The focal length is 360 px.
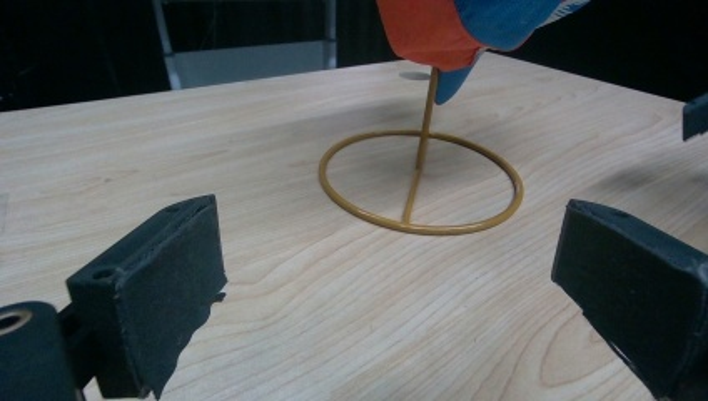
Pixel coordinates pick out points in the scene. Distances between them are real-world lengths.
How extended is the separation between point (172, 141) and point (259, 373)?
255 mm

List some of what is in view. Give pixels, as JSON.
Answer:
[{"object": "gold wire stand", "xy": [421, 179]}]

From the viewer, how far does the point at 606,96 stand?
1.631 feet

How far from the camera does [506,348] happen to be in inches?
6.46

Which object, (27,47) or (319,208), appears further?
(27,47)

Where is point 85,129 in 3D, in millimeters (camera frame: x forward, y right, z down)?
(346, -258, -69)

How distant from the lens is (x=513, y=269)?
0.206m

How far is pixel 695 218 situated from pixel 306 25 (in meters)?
1.940

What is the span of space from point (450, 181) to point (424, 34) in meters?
0.120

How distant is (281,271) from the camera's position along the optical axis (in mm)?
200

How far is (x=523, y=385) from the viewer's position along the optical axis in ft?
0.492

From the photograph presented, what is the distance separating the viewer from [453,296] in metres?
0.189

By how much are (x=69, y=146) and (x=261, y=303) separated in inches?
10.41

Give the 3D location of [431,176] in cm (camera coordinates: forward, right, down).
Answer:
(29.3, 6.2, -2.0)

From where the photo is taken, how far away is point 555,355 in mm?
162

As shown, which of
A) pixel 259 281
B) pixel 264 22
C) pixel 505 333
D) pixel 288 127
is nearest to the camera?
pixel 505 333

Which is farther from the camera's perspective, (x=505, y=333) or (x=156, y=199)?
(x=156, y=199)

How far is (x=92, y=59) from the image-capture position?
1.316 m
